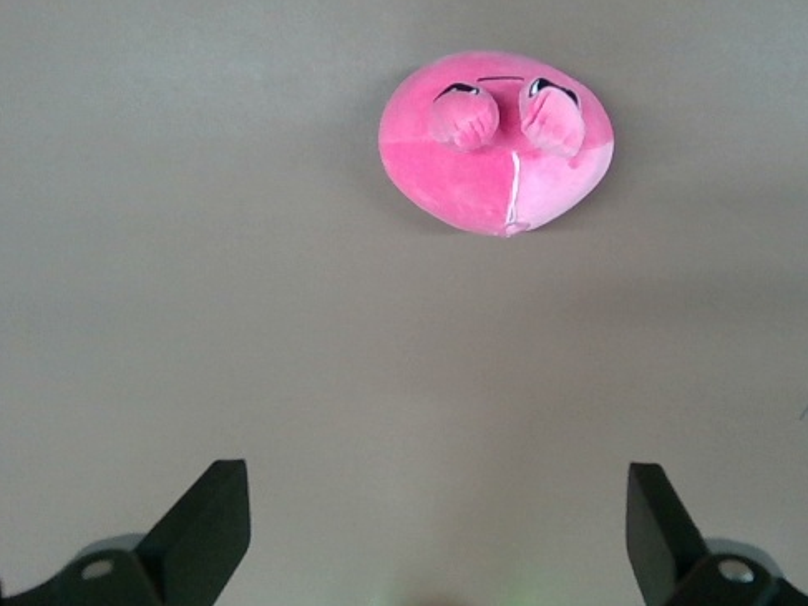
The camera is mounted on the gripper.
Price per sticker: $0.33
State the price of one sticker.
One sticker costs $0.33.
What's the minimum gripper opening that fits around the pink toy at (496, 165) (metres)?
0.186
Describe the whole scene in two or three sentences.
A rounded pink plush toy with an embroidered face and two stubby limbs lies on a plain grey surface, near the top of the view. Two dark gripper fingers reach in from the bottom corners, with nothing between them. The rest of the surface is mostly bare.
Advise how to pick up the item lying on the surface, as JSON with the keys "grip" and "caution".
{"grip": "close the jaws gently around the sides of its rounded body", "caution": "it is soft, so avoid squeezing hard or pulling on the small limbs or stitching"}
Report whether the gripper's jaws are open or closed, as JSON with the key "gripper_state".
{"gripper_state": "open"}
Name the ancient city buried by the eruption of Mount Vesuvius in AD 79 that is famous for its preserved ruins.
Pompeii
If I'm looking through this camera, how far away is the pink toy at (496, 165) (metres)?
0.479
